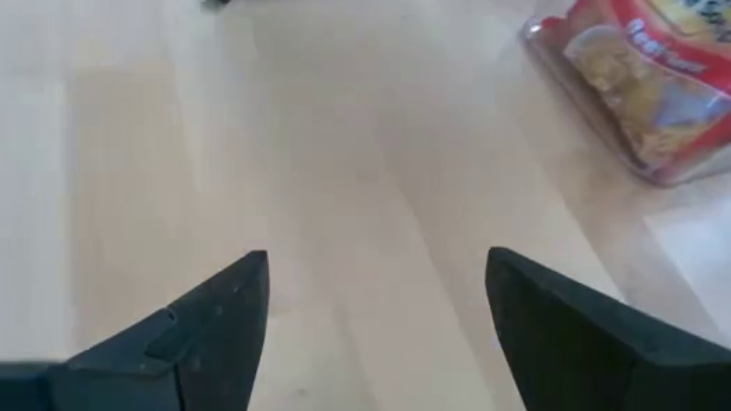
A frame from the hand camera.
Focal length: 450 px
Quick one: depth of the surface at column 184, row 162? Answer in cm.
17.6 centimeters
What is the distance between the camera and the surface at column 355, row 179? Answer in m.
0.199 meters
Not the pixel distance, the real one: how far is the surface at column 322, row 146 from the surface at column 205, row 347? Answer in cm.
14.6 centimeters
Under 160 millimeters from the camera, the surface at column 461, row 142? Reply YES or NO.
NO
